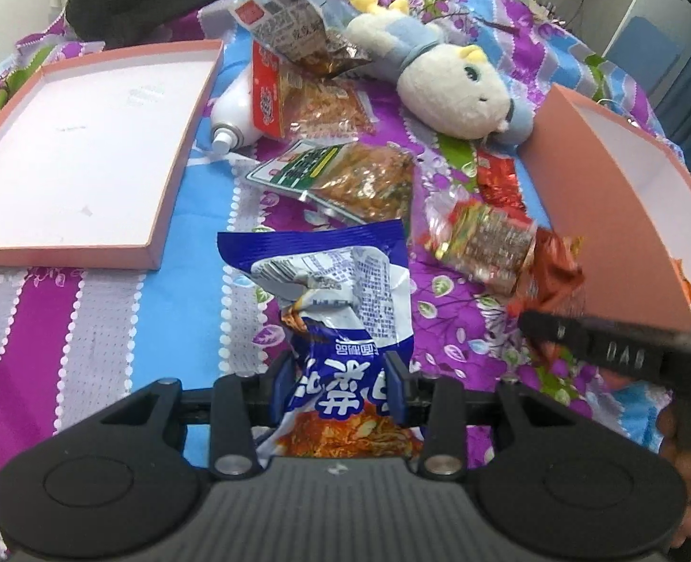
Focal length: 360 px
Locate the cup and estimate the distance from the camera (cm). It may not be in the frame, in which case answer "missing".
missing
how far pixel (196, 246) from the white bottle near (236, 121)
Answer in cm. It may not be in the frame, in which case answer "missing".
About 12.3 centimeters.
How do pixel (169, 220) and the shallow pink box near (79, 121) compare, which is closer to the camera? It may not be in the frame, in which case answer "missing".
I'd say pixel (169, 220).
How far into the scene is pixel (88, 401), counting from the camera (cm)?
17.9 centimeters from the camera.
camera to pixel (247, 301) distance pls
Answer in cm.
Approximately 24.3 centimeters.
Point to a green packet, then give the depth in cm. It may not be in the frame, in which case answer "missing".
(340, 178), 27.4 centimeters
